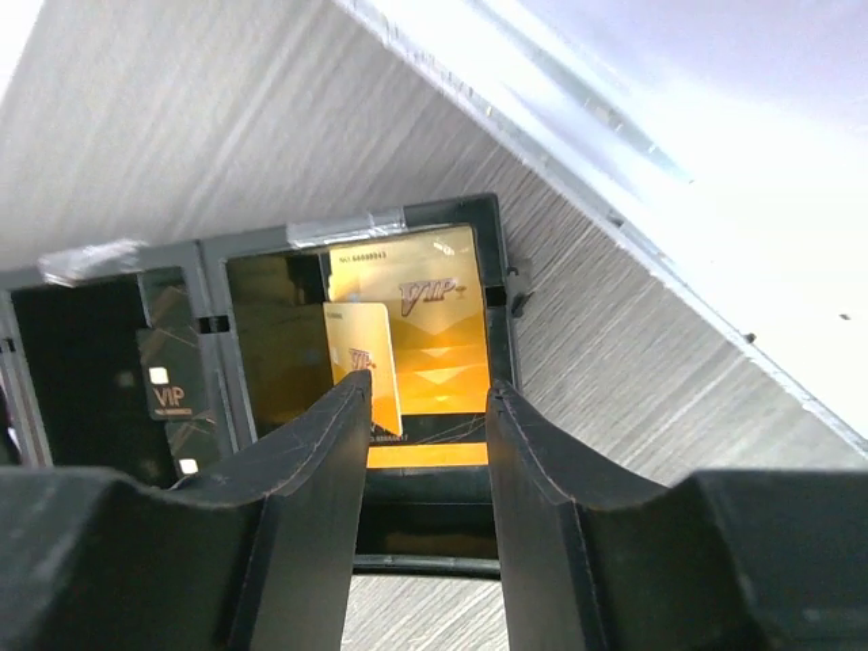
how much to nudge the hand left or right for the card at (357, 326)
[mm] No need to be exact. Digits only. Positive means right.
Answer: -32
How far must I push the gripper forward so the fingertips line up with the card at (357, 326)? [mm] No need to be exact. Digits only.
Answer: 69
